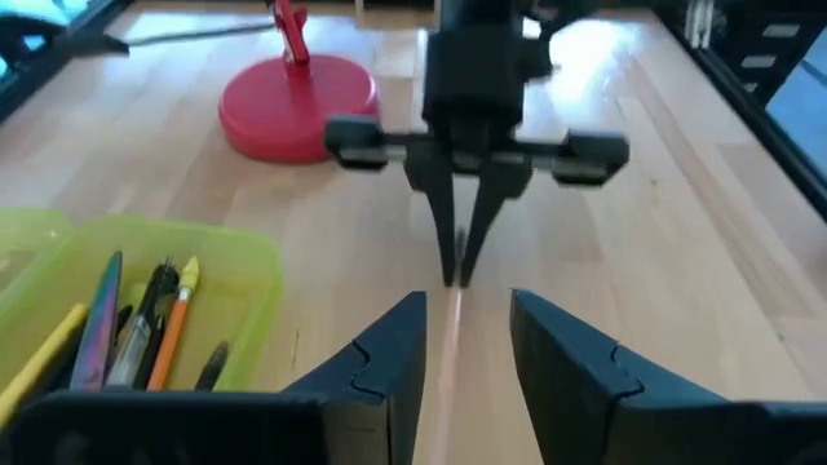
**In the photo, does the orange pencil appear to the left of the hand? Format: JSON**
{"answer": true}

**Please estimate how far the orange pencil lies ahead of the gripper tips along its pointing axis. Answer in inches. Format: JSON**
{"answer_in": 5.9}

